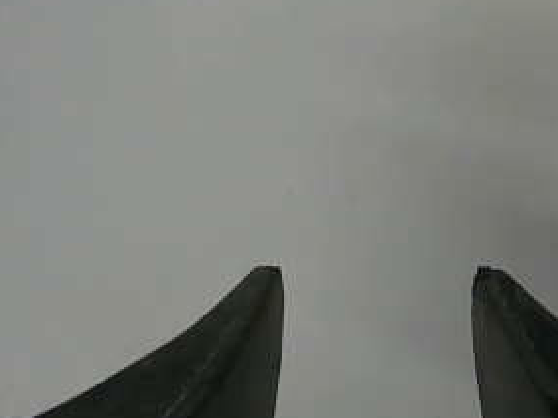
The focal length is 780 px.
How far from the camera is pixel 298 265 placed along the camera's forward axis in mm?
354

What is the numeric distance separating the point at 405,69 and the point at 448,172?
47 millimetres

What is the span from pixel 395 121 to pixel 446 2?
0.174 feet

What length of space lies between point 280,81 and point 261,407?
9.75 inches

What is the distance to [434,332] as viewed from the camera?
1.043ft

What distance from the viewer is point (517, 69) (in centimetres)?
29.2

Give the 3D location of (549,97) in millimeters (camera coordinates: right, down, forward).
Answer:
(103, -43, 286)

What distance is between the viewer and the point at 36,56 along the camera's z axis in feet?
1.461

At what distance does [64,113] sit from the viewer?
17.11 inches

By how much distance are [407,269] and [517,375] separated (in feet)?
0.748

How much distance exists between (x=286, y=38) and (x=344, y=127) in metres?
0.051

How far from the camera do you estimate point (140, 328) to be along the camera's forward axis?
1.344 ft

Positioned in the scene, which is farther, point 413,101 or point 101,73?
point 101,73

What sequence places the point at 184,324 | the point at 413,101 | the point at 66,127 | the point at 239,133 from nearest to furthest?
1. the point at 413,101
2. the point at 239,133
3. the point at 184,324
4. the point at 66,127

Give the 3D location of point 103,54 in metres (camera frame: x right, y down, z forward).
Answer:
(-0.090, -0.081, 0.417)

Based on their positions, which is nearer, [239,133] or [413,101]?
[413,101]

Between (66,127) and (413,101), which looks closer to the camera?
(413,101)

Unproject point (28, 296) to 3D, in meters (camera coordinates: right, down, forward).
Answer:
(-0.137, 0.048, 0.456)

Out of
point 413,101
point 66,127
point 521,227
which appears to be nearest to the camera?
point 521,227

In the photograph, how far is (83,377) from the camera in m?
0.435

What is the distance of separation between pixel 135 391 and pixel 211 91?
0.974ft

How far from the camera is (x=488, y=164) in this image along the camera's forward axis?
0.301 m

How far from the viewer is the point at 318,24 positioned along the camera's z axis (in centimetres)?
34.2
